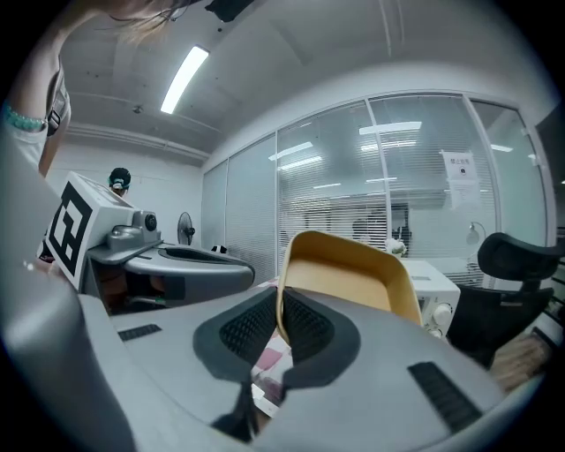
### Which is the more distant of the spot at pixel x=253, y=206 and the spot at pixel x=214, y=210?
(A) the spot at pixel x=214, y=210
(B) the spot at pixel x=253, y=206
(A) the spot at pixel x=214, y=210

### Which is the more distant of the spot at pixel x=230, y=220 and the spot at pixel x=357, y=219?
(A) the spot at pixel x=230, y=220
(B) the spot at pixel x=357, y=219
(A) the spot at pixel x=230, y=220

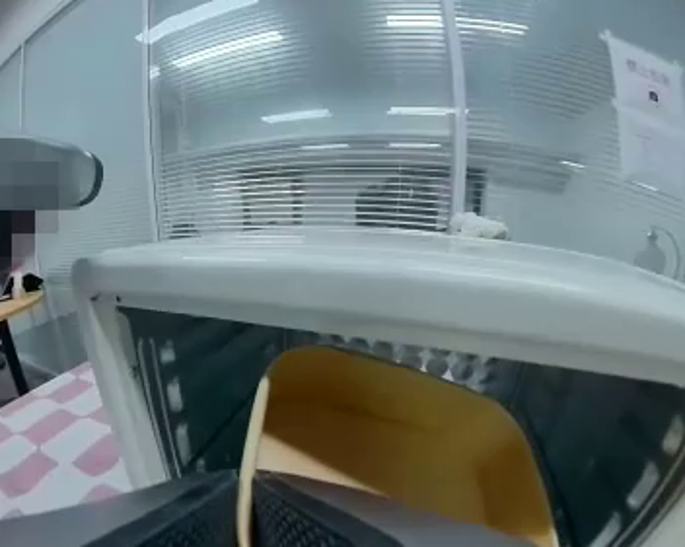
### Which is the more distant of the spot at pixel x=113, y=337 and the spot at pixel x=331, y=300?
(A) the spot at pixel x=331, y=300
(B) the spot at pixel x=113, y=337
(B) the spot at pixel x=113, y=337

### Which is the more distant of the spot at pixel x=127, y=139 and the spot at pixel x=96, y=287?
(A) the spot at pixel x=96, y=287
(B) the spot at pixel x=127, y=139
(B) the spot at pixel x=127, y=139

